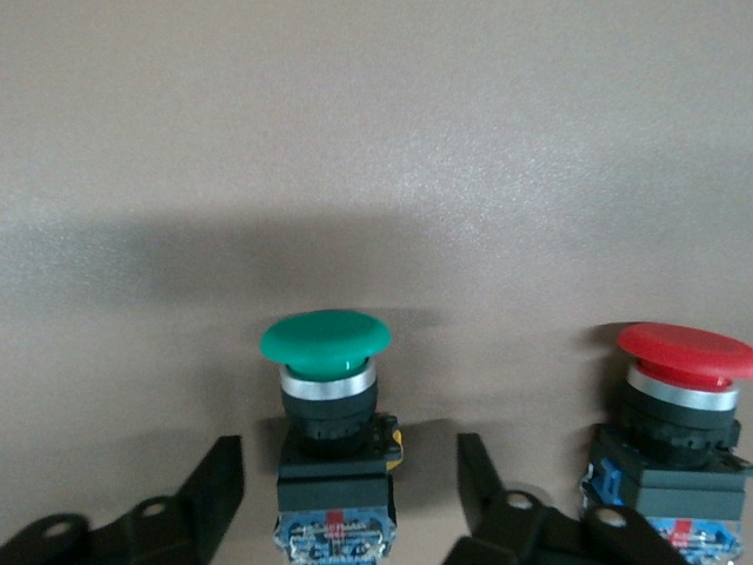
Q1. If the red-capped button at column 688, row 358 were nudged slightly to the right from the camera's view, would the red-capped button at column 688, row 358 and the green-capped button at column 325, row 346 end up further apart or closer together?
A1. further apart

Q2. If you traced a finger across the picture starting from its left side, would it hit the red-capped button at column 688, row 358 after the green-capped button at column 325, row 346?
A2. yes

